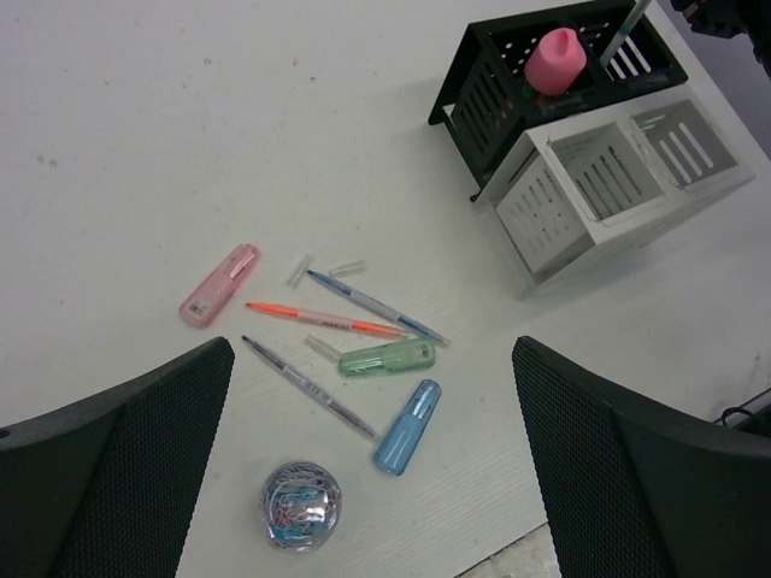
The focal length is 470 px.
Q: Which side should the gripper move toward to increase its distance from the white container @ (595, 183)?
A: left
Q: Looking at this photo, which direction (right or left) should the gripper shift to avoid the black container @ (483, 107)?
A: left
